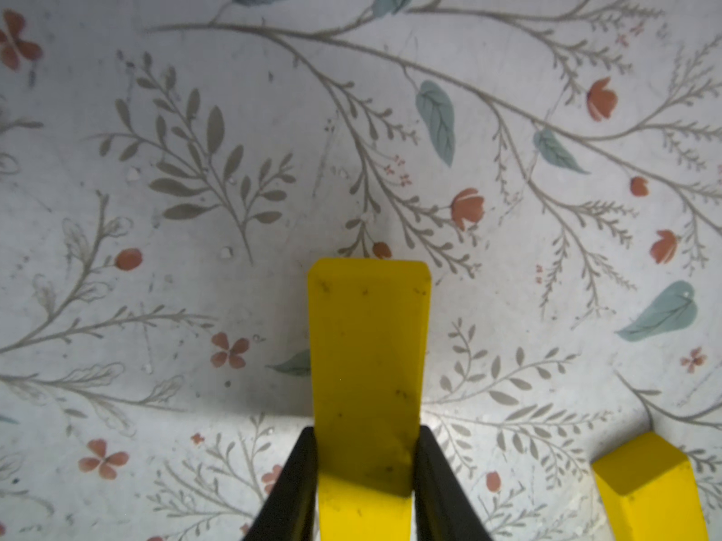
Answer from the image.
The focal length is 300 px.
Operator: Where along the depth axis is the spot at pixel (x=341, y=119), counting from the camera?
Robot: Roughly 8.7 cm.
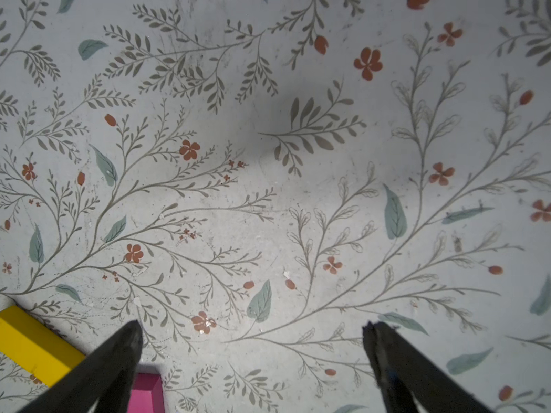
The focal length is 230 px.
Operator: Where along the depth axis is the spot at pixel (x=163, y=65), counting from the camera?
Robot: Roughly 15.3 cm.
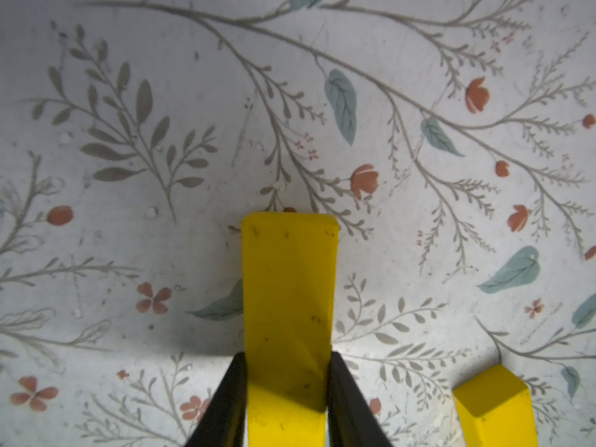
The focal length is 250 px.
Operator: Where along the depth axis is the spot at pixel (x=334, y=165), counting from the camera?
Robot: Roughly 9.1 cm.
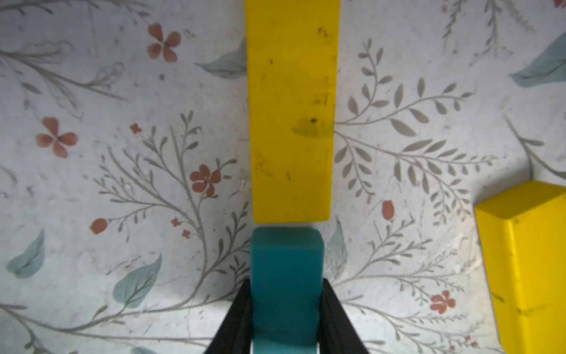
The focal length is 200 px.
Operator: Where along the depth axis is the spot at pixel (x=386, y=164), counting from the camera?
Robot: Roughly 8.6 cm.
